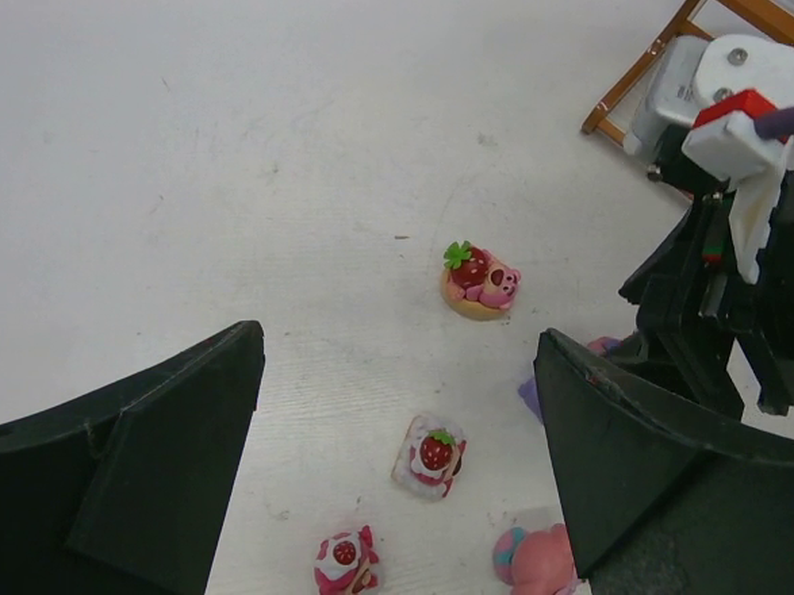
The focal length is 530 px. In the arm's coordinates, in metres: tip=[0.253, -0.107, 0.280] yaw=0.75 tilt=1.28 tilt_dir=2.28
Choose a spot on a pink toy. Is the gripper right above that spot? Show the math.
Pink toy: pixel (533, 561)
Where the gripper would land: (361, 434)
Error right in the picture ≈ 0.110 m
Error up in the picture ≈ -0.081 m
Picture right, in the arm's axes = (cos(yaw), sin(yaw)) = (cos(0.75), sin(0.75)) = (0.732, 0.682)
Picture up, in the arm's axes = (-sin(yaw), cos(yaw)) = (-0.682, 0.732)
Move = error right · picture right + error up · picture up = 0.110 · (0.732, 0.682) + (-0.081) · (-0.682, 0.732) = (0.136, 0.016) m
Goal = tip + move = (0.253, -0.107) + (0.136, 0.016) = (0.389, -0.091) m
Distance to move = √(0.136² + 0.016²) = 0.137 m
Lined up (within 0.02 m)? 0.137 ≥ 0.02, so no
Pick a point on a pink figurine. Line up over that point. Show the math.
Pink figurine: pixel (479, 287)
Where the gripper would land: (361, 434)
Error right in the picture ≈ 0.083 m
Error up in the picture ≈ 0.107 m
Picture right, in the arm's axes = (cos(yaw), sin(yaw)) = (cos(0.75), sin(0.75)) = (0.732, 0.682)
Picture up, in the arm's axes = (-sin(yaw), cos(yaw)) = (-0.682, 0.732)
Move = error right · picture right + error up · picture up = 0.083 · (0.732, 0.682) + 0.107 · (-0.682, 0.732) = (-0.012, 0.135) m
Goal = tip + move = (0.253, -0.107) + (-0.012, 0.135) = (0.241, 0.028) m
Distance to move = √((-0.012)² + 0.135²) = 0.136 m
Lined up before moving (within 0.02 m)? 0.136 ≥ 0.02, so no
